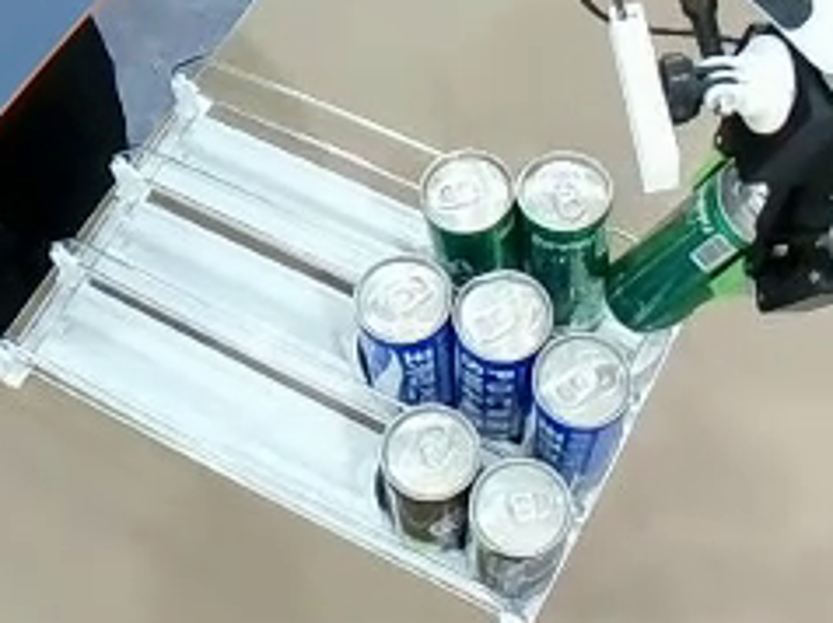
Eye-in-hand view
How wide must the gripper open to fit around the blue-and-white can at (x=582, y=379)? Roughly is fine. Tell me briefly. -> From the image, the width of the blue-and-white can at (x=582, y=379) is estimated at 0.05 metres.
